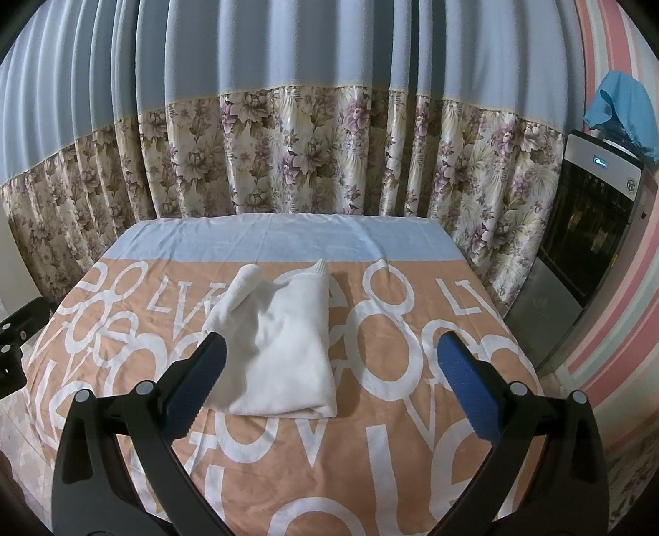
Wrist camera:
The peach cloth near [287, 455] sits 246 millimetres from the camera.
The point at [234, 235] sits 656 millimetres from the camera.
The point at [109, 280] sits 480 millimetres from the camera.
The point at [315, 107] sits 745 millimetres from the camera.
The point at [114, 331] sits 362 millimetres from the camera.
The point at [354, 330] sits 416 millimetres from the camera.
